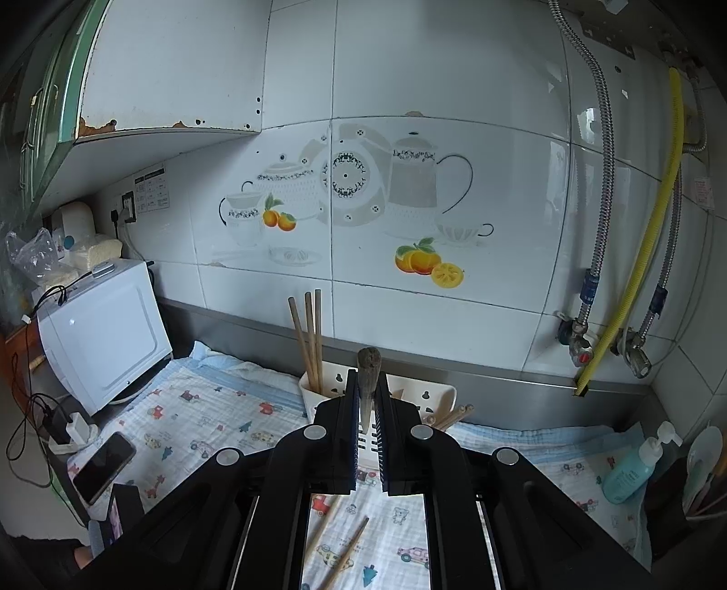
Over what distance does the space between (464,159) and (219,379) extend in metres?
0.598

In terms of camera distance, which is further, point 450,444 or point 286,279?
point 286,279

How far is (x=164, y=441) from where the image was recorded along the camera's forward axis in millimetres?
367

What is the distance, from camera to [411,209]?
356 mm

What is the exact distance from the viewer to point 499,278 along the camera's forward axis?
35.7 centimetres

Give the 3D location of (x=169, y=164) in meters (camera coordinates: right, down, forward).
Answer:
(-0.420, -0.316, 0.440)

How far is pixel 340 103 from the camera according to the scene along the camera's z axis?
31.3cm

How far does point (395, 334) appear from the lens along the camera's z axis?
449 millimetres

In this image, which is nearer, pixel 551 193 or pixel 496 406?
pixel 551 193

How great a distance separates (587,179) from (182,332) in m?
0.884

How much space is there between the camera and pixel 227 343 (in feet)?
1.853

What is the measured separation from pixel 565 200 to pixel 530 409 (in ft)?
1.111

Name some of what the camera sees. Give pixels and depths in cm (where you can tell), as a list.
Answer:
- chopstick (368, 363): 12.5 cm
- white microwave (100, 331)
- phone (105, 468)
- holder (436, 393): 35.0 cm

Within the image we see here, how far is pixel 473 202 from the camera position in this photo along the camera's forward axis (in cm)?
32.5

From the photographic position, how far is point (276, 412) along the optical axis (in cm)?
46.7

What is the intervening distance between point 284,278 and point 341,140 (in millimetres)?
249

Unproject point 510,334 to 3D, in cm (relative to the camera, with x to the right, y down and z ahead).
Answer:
(22.7, 4.0, 38.5)

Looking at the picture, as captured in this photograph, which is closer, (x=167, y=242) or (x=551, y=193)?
(x=551, y=193)
